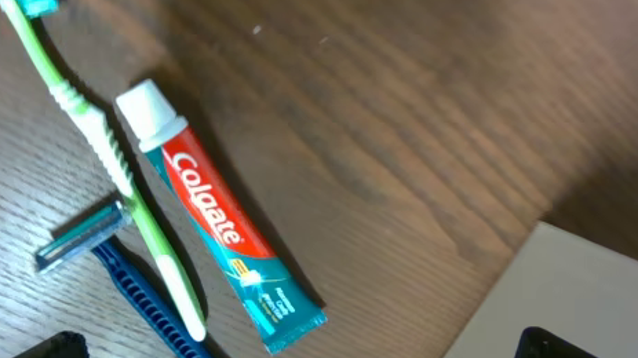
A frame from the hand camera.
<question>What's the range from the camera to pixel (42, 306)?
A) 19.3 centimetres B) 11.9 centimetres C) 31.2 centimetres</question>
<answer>A</answer>
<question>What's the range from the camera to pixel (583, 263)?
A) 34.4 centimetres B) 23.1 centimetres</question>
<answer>B</answer>
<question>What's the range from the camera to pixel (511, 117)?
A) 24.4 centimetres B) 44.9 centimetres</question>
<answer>A</answer>
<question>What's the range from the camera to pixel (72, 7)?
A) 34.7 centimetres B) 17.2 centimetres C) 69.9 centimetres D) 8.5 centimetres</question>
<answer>B</answer>
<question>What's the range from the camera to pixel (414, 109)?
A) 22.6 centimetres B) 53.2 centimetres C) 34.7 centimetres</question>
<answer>A</answer>
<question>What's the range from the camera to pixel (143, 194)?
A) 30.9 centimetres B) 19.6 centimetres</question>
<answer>B</answer>
